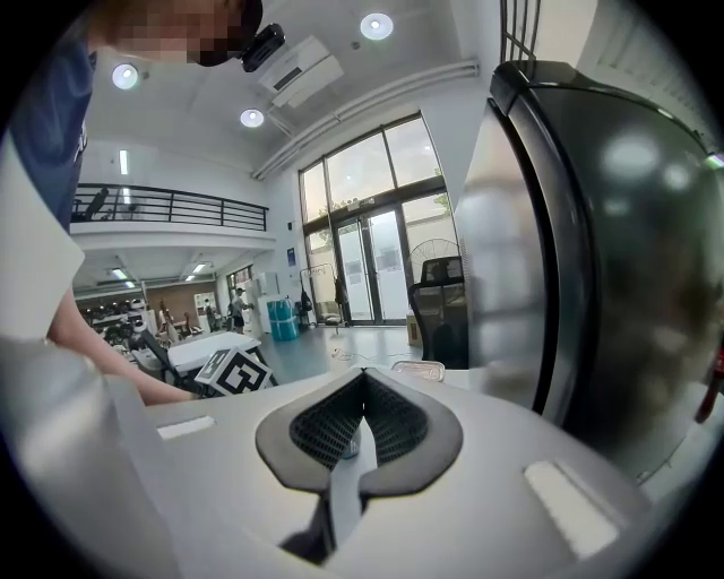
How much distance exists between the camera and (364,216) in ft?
11.54

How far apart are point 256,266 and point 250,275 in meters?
0.57

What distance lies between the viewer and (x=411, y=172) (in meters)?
2.95

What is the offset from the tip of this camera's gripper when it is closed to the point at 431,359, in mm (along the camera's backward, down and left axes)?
(-821, 396, -408)

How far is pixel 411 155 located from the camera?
289.8 centimetres

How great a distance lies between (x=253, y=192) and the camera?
4194mm

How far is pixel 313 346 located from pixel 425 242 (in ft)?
9.11

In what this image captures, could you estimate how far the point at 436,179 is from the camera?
8.909 feet

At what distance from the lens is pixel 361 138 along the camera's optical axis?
3341 millimetres

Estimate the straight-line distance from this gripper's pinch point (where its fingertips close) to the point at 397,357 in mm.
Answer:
2248

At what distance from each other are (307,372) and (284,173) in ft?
16.90

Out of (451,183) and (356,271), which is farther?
(356,271)

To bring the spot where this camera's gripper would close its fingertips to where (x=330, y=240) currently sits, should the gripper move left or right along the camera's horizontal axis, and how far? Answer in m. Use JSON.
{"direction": "left", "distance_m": 0.802}

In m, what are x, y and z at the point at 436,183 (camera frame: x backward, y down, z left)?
(-2.730, -1.851, -1.319)

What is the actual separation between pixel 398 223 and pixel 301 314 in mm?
3195

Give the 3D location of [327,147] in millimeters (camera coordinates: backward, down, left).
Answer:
(-3627, -3516, 952)

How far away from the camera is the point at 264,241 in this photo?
4232 millimetres

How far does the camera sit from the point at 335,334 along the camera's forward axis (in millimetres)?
3547

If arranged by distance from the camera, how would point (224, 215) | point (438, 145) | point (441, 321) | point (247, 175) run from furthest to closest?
1. point (247, 175)
2. point (224, 215)
3. point (438, 145)
4. point (441, 321)

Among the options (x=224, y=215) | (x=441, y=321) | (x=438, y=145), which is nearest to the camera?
(x=441, y=321)

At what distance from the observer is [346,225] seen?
3.75 meters

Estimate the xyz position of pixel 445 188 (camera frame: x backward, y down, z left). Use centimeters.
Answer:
(-268.4, -174.6, -146.8)

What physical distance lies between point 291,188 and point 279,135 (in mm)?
1839

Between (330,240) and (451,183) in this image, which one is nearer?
(451,183)

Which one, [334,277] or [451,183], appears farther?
[334,277]

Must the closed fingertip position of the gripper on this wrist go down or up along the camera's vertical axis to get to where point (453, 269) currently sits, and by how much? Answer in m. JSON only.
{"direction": "up", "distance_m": 0.143}

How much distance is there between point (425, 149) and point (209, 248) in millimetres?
5195
